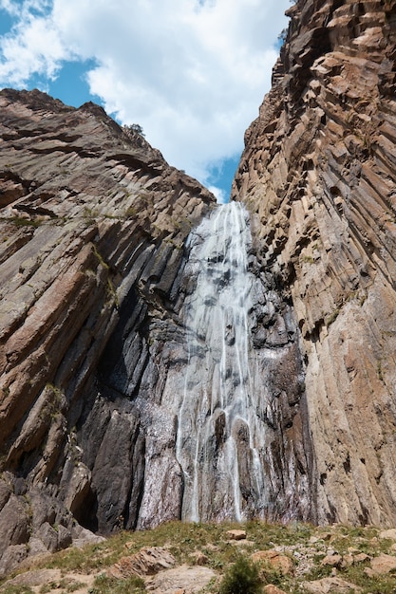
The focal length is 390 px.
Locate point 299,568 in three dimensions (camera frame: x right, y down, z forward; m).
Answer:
(2.28, 6.12, 8.74)

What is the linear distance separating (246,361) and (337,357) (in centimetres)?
824

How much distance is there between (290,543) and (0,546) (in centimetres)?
960

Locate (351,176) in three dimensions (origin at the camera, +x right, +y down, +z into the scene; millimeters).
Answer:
(9049, -7122, 22875)

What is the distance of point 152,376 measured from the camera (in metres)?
25.7

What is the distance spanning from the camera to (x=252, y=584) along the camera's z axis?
7.46 metres

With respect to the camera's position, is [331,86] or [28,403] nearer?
[28,403]

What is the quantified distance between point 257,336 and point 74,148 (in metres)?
29.6

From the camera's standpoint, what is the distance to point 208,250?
123 feet

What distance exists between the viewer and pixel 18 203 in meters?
32.5

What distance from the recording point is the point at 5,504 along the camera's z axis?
14.4m

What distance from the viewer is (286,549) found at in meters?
10.2

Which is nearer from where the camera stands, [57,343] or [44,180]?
[57,343]

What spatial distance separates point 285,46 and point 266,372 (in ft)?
154

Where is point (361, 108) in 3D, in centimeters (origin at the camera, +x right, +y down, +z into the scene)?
(1017, -1173, 2420)

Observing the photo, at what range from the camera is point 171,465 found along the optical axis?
822 inches

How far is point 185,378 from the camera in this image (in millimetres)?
25812

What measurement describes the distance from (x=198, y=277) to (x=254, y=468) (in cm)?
1745

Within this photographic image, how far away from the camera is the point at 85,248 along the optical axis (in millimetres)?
25547

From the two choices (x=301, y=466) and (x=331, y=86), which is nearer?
(x=301, y=466)

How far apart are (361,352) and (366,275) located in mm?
4157

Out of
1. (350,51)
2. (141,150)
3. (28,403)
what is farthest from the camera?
(141,150)

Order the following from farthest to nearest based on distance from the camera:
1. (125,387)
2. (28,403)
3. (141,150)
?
(141,150)
(125,387)
(28,403)
